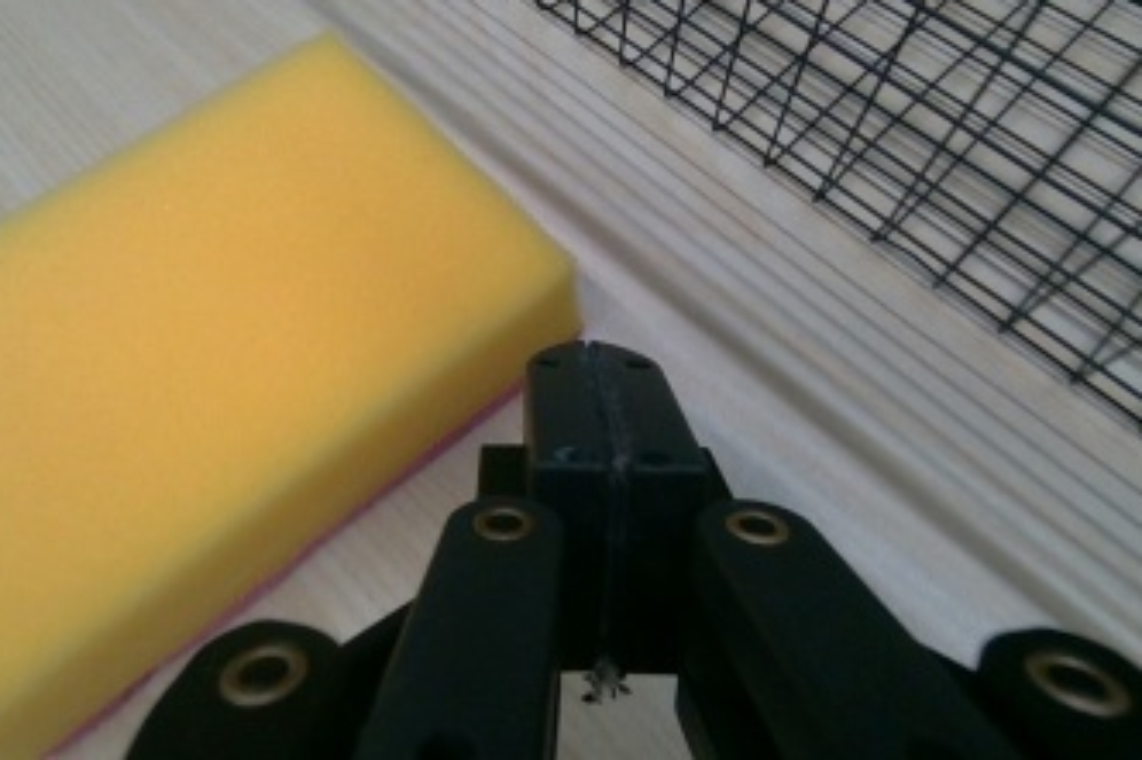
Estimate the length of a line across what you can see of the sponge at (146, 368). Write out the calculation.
True size ≈ 7.2 cm
Edges: (48, 197), (268, 579)
Size in the image = √((268 - 48)² + (579 - 197)²) = 441 px
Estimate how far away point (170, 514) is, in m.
0.10
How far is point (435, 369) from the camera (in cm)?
10.9
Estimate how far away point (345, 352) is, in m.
0.11
